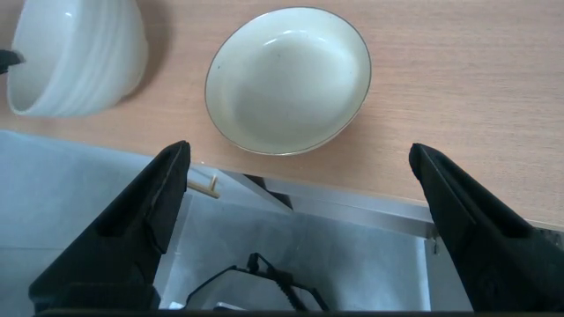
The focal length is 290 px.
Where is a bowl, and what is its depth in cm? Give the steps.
Position in the image: (291, 70)
Opposite edges: (206, 81), (369, 81)
Apparent size = 369 - 206 = 163 px
True size ≈ 14.7 cm
Distance = focal length * true size / apparent size = 290 * 14.7 / 163 = 26.2 cm
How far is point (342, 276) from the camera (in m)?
0.92
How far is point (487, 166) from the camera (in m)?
0.22
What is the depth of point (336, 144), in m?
0.25
